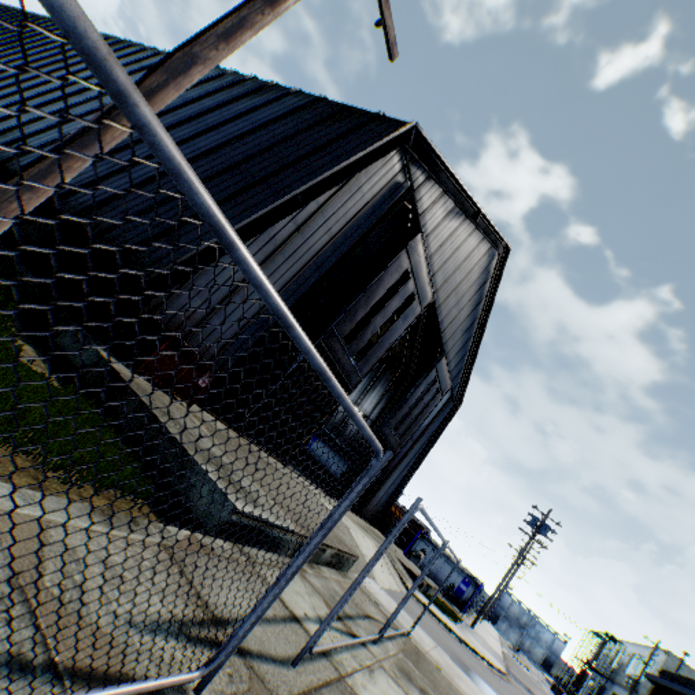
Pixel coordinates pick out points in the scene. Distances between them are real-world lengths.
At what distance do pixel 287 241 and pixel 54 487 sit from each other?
968 cm

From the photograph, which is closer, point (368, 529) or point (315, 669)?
point (315, 669)

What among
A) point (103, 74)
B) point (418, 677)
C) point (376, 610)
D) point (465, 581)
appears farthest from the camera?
point (465, 581)

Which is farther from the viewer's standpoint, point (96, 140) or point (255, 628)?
point (255, 628)

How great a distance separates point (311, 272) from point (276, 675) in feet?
38.2

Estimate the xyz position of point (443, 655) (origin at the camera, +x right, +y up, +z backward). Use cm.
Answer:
(269, -853, -1200)

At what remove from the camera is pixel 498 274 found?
85.1 ft

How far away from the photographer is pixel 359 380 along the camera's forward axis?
20002 mm

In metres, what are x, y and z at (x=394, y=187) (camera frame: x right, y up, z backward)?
(1.68, 5.62, -15.31)

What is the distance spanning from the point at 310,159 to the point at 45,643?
12.9 m

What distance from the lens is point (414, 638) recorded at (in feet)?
36.3

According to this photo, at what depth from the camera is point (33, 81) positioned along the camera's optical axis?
21.5m

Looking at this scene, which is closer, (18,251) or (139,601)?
(18,251)

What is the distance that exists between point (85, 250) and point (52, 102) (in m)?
23.5

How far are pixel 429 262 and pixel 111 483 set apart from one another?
16.5 meters

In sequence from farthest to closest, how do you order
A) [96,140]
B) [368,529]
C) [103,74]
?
[368,529]
[96,140]
[103,74]

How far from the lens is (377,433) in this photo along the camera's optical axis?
24535 millimetres

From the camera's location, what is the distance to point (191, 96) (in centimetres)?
1787

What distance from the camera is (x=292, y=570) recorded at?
10.9 ft

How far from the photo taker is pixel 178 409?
10067 millimetres

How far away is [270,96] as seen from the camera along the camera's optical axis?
666 inches

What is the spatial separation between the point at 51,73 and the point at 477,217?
856 inches

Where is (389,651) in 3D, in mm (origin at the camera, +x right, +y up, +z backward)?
(822, -5685, -8152)
